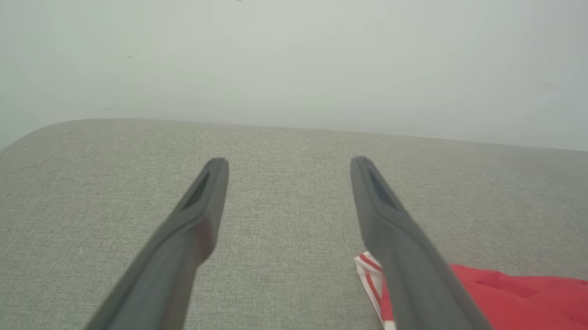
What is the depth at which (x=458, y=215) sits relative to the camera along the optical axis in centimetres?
33.1

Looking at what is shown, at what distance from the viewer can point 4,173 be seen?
0.35 m

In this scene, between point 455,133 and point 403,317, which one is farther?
point 455,133

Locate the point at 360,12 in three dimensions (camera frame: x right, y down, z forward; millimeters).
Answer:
(119, -276, 543)

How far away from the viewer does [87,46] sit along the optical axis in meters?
0.58

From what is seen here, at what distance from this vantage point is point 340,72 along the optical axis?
23.81 inches

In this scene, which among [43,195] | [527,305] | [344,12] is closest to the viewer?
[527,305]

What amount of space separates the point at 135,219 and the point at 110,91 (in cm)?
45.1

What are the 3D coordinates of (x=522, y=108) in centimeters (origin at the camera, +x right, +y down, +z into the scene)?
(49.5, -12.1, 65.0)

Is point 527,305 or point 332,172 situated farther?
point 332,172

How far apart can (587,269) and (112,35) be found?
758mm

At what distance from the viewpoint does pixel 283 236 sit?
0.954ft

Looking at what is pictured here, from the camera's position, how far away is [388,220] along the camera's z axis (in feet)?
0.25

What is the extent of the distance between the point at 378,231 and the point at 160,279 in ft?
0.17

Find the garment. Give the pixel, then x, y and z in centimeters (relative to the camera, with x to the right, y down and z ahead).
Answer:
(537,321), at (16.5, 10.7, 20.8)

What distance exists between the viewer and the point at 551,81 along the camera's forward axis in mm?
615

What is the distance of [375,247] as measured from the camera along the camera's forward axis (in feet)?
0.27

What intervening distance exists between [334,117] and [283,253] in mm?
434
